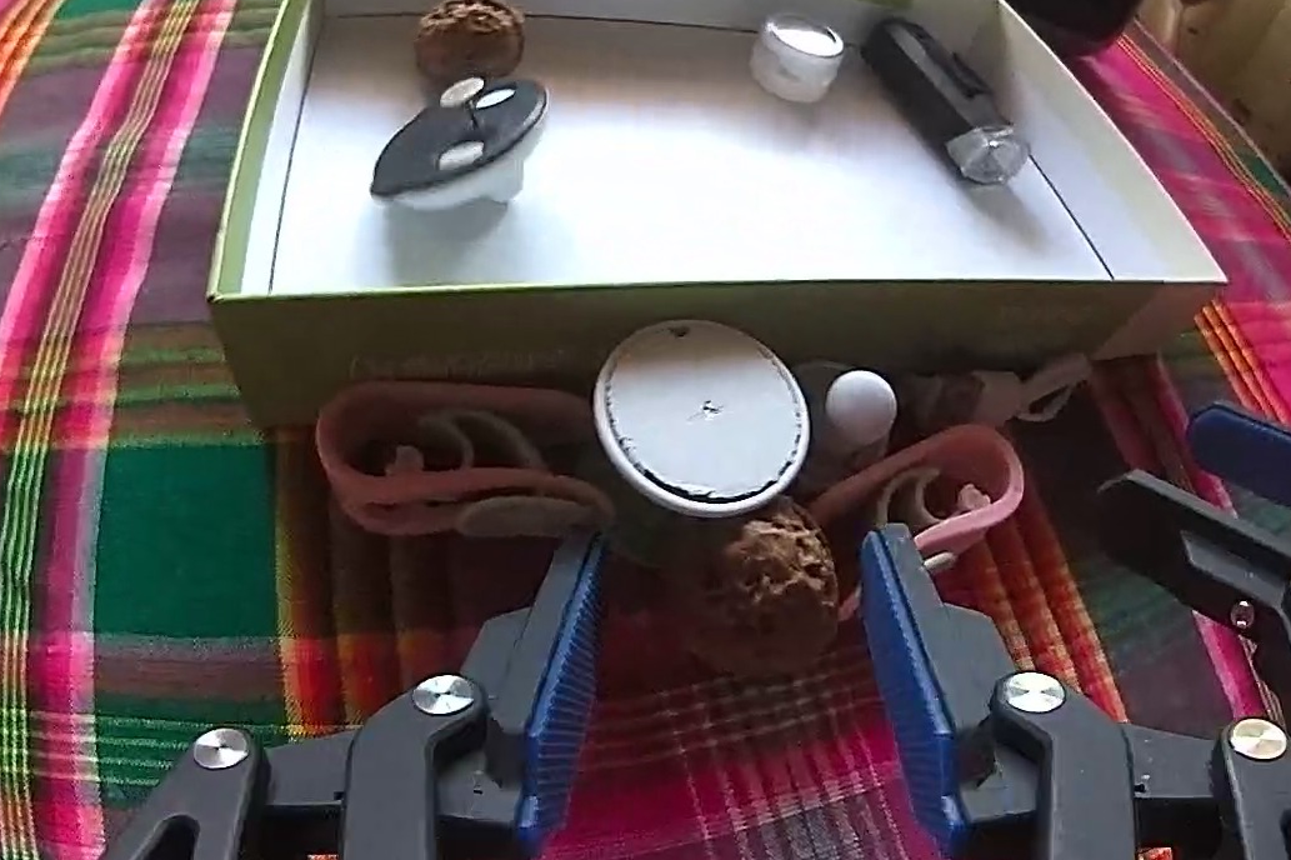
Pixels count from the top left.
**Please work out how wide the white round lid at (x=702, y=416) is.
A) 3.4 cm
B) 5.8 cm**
A) 3.4 cm

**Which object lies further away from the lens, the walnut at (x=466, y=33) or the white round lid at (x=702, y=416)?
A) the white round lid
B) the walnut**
B) the walnut

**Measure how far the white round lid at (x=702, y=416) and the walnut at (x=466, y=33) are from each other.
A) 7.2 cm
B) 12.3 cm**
B) 12.3 cm

